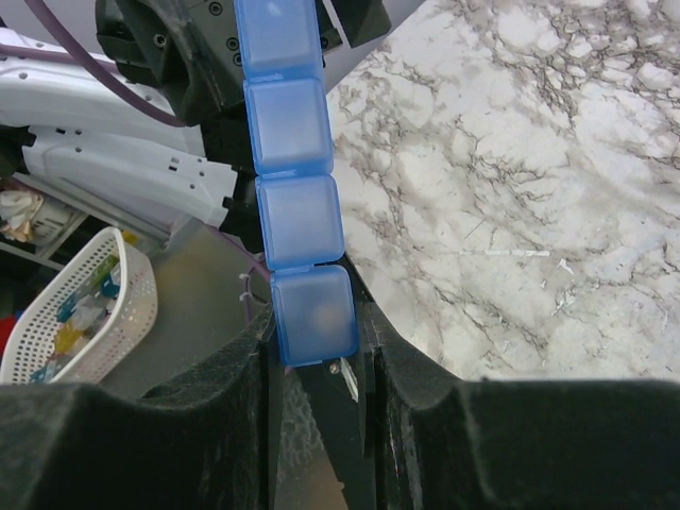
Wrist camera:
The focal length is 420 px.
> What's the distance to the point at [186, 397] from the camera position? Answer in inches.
2.7 in
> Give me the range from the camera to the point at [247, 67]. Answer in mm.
121 mm
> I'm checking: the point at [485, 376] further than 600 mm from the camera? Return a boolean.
false
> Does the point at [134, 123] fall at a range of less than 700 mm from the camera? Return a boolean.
true
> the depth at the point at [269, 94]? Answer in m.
0.122 m
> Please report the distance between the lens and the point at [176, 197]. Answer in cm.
44.7 cm
